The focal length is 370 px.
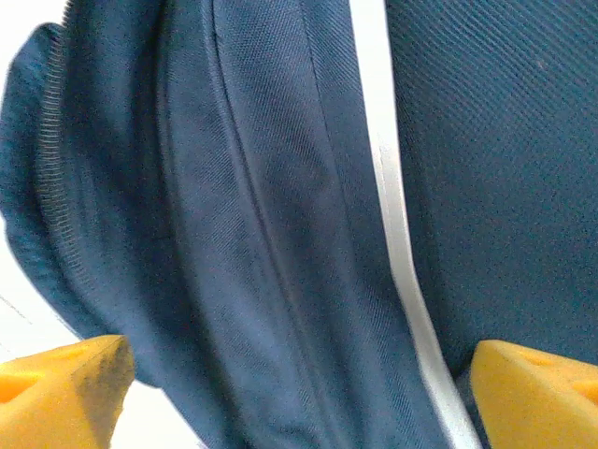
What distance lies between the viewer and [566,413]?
0.063m

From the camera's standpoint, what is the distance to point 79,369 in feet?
0.243

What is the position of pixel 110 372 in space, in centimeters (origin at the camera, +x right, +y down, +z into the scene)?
(-4.4, 3.5, 8.5)

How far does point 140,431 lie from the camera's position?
0.819ft

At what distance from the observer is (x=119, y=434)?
254mm

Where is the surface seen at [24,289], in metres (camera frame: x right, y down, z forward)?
(-0.186, 0.044, 0.248)

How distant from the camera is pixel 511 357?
0.259 feet

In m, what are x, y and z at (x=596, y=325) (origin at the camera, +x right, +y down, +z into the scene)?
(0.099, 0.033, 0.120)

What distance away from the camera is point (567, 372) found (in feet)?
0.238

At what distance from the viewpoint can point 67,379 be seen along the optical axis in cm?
7.0

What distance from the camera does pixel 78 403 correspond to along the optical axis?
73mm

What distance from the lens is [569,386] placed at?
2.67 inches
